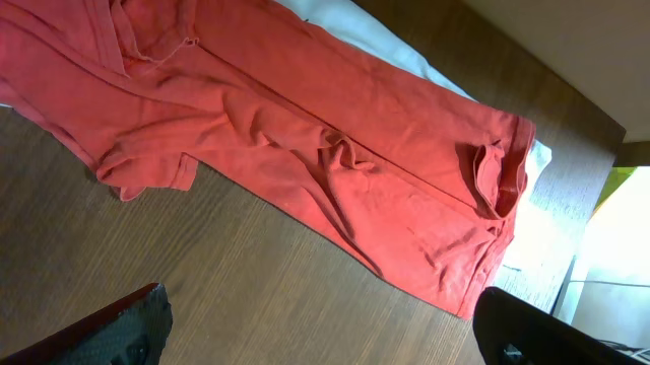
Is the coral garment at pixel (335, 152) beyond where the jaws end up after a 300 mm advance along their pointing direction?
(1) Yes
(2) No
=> (2) No
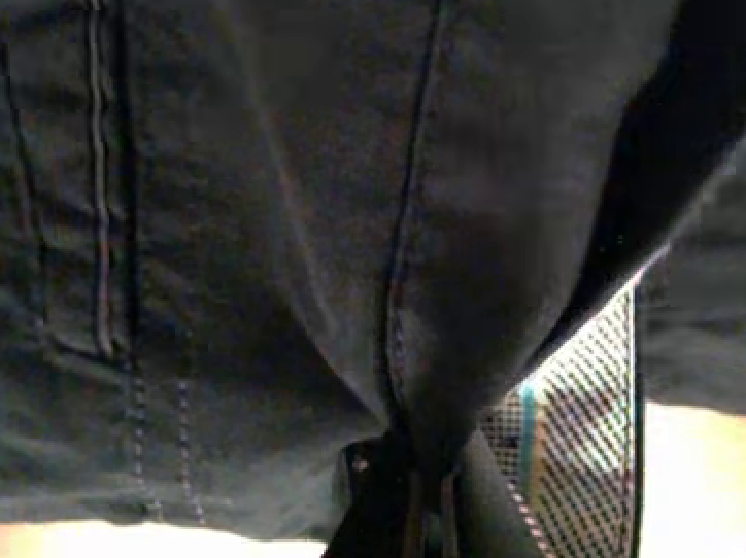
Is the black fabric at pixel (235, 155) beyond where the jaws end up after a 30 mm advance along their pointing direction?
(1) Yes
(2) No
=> (1) Yes
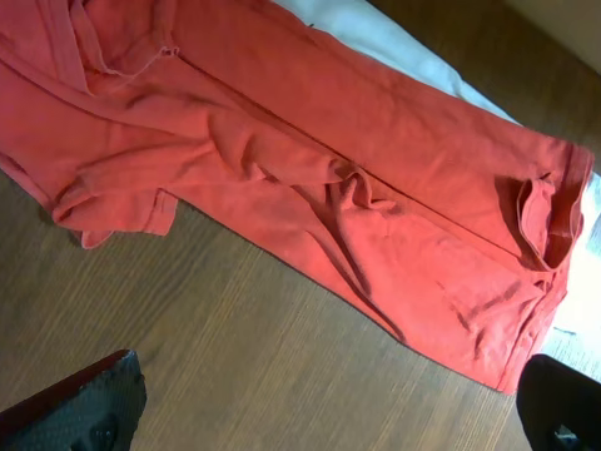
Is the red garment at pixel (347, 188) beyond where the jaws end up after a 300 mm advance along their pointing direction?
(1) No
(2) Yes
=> (1) No
